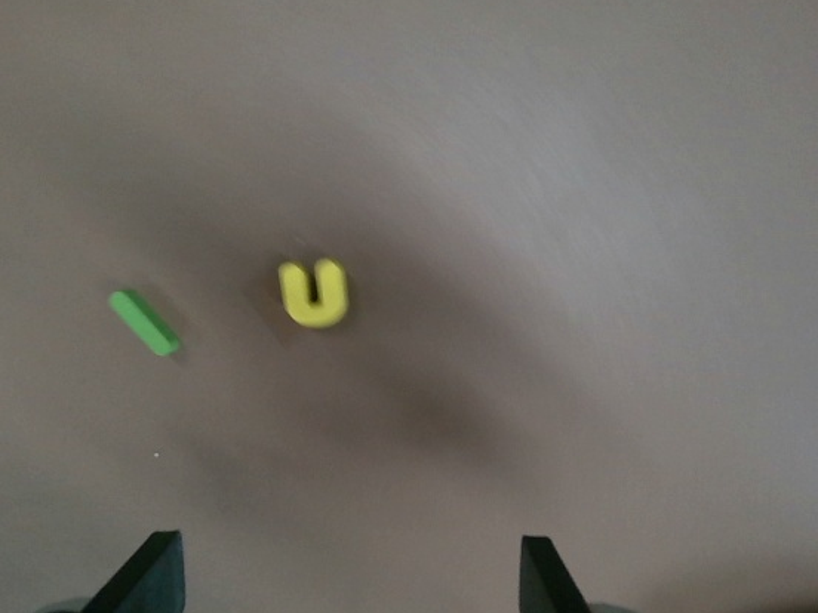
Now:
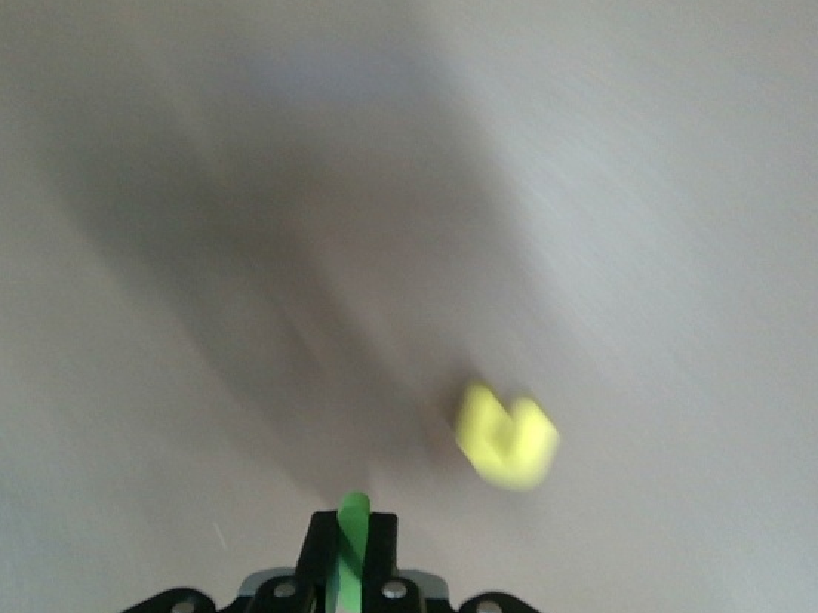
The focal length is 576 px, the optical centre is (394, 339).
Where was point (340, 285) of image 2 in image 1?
[159, 226]
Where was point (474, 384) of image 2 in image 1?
[281, 264]
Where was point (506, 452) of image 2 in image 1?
[318, 305]
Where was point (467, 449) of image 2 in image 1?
[290, 313]
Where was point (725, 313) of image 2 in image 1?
[434, 140]
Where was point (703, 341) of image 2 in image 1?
[429, 167]
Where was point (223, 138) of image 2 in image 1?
[46, 153]
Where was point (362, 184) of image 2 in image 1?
[145, 148]
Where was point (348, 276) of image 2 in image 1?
[162, 217]
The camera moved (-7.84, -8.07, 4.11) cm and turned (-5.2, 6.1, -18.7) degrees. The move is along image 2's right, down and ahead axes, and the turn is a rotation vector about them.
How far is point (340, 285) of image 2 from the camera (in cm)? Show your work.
Match in image 1: (159, 226)
Lens distortion: small
With the camera's turn undone = (159, 226) rotated by (5.2, -6.1, 18.7) degrees = (139, 79)
Shift in y = 79 - 285 = -206 px
Pixels from centre = 79 - 339 = -260 px
Depth = (focal length * move down - pixels from centre * move ahead) / shift = (576 * (-8.07) - (-260) * 4.11) / (-206) = (-4648.32 - (-1068.6)) / (-206) = -3579.72 / (-206) = 17.4 cm
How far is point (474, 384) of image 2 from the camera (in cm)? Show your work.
Match in image 1: (281, 264)
Lens distortion: small
With the camera's turn undone = (281, 264) rotated by (5.2, -6.1, 18.7) degrees = (254, 164)
Shift in x = 254 - 474 = -220 px
Pixels from centre = 254 - 394 = -140 px
Depth = (focal length * move right - pixels from centre * move ahead) / shift = (576 * (-7.84) - (-140) * 4.11) / (-220) = (-4515.84 - (-575.4)) / (-220) = -3940.44 / (-220) = 17.9 cm
